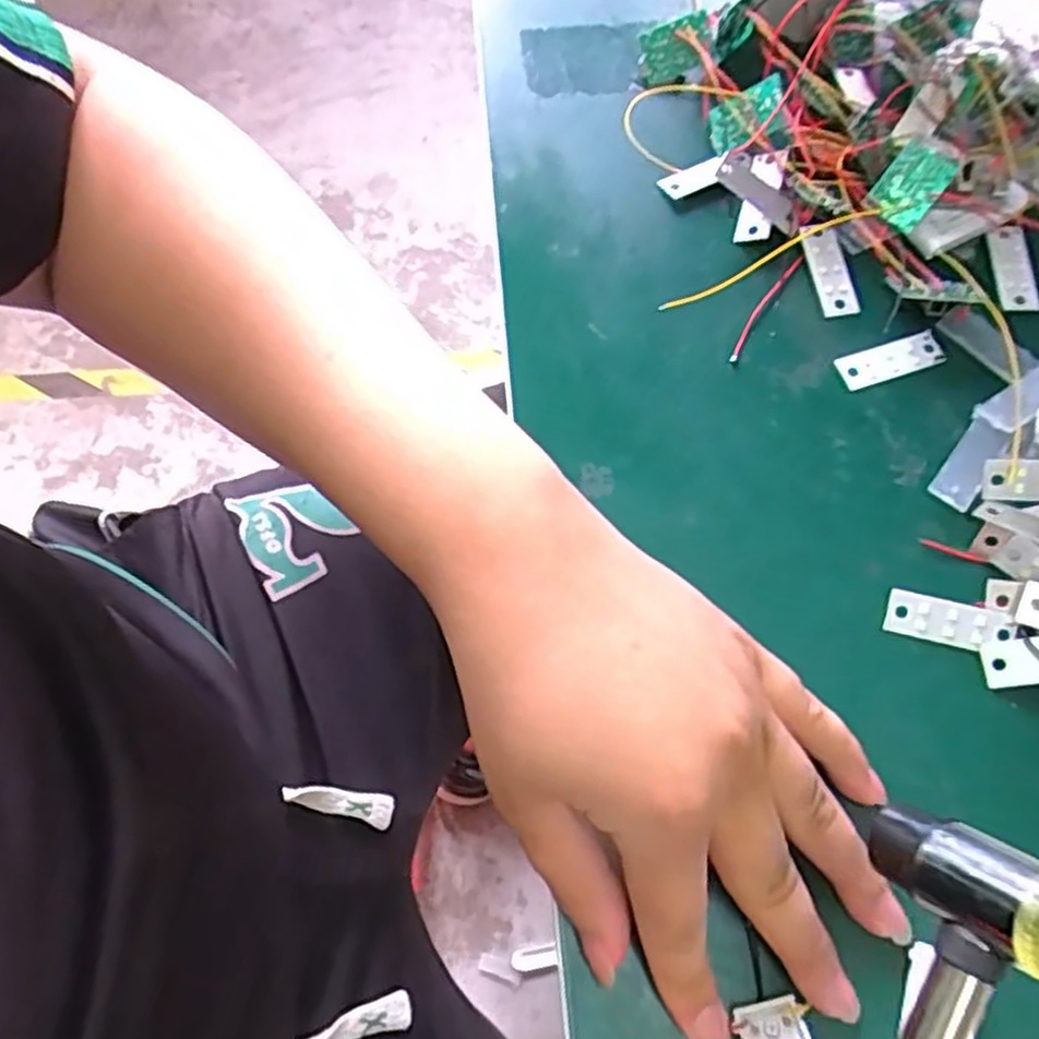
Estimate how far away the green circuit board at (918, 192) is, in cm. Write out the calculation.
Edge pixels: (943, 143), (883, 221)
Actual span ≈ 4.5 cm
Span in the image = √((943 − 883)² + (221 − 143)²) = 98 px
Focal length ≈ 820 px
Distance from the camera = focal length × actual span / span in the image = 820 × 4.5 / 98 = 37.7 cm
